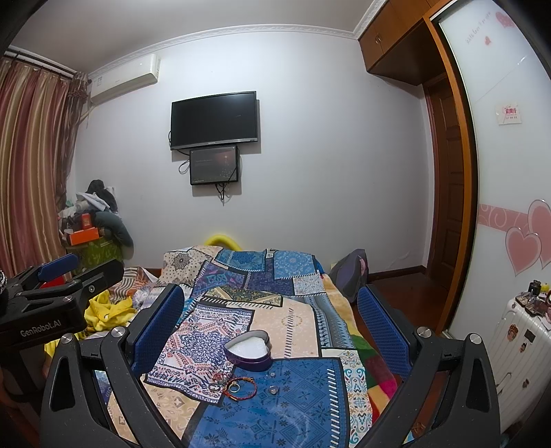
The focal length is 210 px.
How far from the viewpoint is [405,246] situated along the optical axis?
182.3cm

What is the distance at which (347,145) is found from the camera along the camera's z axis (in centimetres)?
162.4

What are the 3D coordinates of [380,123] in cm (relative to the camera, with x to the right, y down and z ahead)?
(102.0, -95.5, 158.2)

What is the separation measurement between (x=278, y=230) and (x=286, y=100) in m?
1.099

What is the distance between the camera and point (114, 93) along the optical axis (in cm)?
142.5

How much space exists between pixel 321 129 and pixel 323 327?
1.579m

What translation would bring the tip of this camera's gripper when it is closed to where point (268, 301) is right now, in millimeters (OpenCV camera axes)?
(0, 183, 480)

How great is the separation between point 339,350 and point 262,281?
23.34 inches

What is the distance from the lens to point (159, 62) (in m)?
1.401

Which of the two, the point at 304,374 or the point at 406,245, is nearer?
the point at 304,374

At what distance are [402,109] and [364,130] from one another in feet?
1.862

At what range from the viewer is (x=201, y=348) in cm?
41.0

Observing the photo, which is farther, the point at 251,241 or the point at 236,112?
the point at 251,241

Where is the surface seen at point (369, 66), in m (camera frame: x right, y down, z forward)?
(0.946, -1.515, 1.393)

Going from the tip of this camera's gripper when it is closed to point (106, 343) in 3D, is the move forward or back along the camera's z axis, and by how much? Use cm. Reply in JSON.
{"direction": "back", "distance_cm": 7.2}

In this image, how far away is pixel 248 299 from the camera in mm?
614

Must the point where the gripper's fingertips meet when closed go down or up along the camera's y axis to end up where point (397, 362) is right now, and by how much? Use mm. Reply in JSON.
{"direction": "down", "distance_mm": 22}

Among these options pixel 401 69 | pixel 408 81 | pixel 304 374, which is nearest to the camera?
pixel 304 374

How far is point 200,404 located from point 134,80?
232.4 cm

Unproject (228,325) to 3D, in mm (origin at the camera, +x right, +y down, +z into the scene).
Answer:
(-104, 253, 505)

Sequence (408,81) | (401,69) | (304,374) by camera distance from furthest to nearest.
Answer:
(408,81) → (401,69) → (304,374)

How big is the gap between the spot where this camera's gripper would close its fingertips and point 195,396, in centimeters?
30.6

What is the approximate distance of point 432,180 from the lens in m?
1.630

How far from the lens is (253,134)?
153.9 centimetres

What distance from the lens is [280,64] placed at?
146.8 centimetres

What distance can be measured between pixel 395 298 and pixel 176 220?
2.012m
